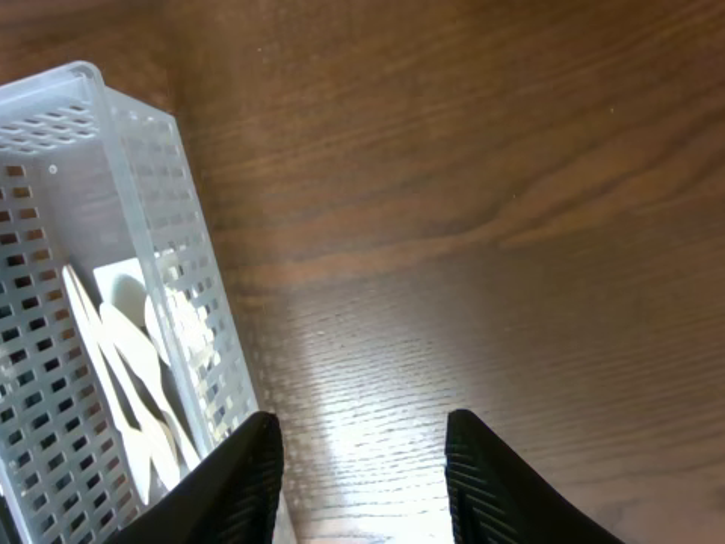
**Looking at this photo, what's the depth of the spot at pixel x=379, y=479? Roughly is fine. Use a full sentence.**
The estimated depth of the spot at pixel x=379, y=479 from the camera is 33cm.

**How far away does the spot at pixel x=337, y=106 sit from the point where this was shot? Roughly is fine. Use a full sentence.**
The spot at pixel x=337, y=106 sits 29cm from the camera.

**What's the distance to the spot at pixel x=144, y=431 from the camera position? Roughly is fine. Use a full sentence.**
From the lens, the spot at pixel x=144, y=431 is about 33cm away.

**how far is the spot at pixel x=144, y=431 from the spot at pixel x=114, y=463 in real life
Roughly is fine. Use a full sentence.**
The real-world distance between the spot at pixel x=114, y=463 and the spot at pixel x=144, y=431 is approximately 3cm.

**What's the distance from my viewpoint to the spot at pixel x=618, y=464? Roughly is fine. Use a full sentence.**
The depth of the spot at pixel x=618, y=464 is 31cm.

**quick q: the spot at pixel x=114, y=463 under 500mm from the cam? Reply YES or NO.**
YES

